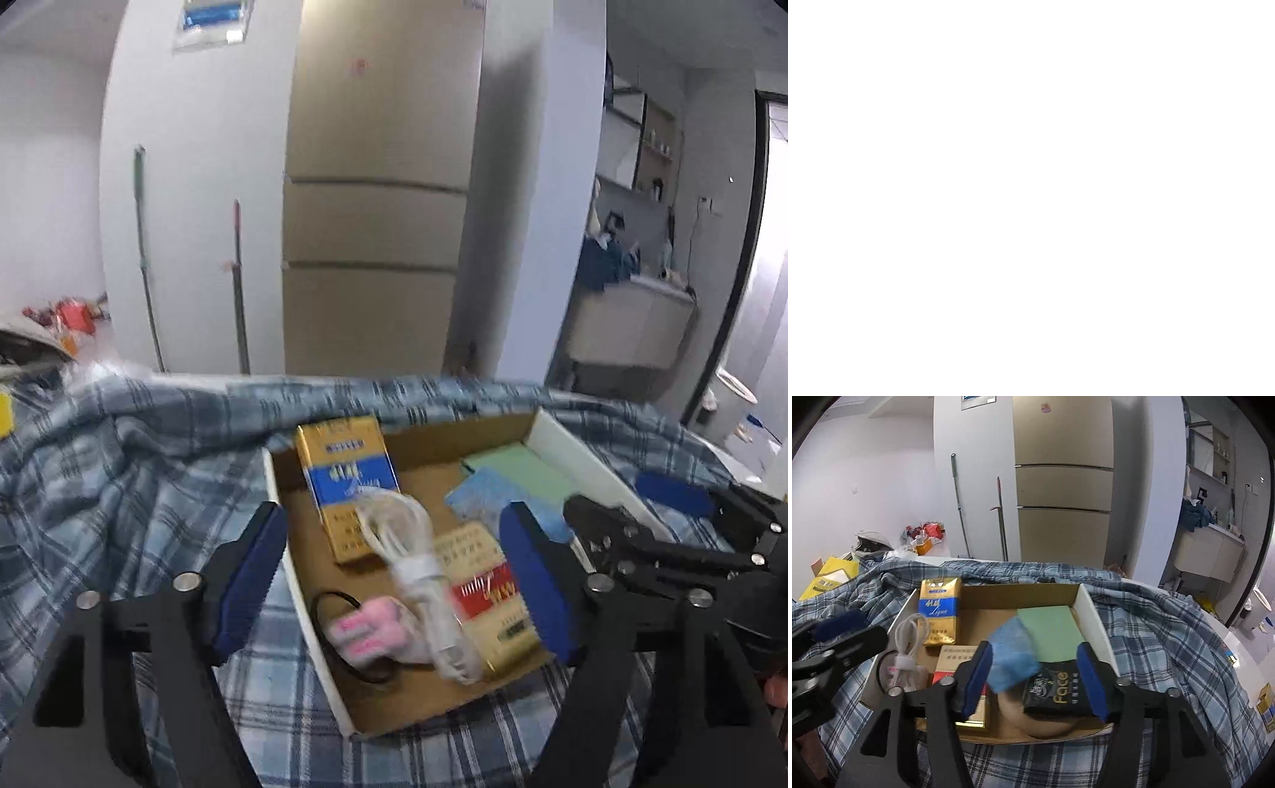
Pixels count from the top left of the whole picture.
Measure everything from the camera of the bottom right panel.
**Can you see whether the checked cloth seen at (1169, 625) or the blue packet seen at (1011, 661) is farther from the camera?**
the checked cloth

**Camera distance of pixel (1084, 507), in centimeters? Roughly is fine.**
89 cm

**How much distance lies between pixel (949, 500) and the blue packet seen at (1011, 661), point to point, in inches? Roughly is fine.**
71 in

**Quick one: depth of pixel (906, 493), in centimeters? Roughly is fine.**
204 cm

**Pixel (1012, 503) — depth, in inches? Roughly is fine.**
55 in

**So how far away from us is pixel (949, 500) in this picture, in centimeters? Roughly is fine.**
145 cm

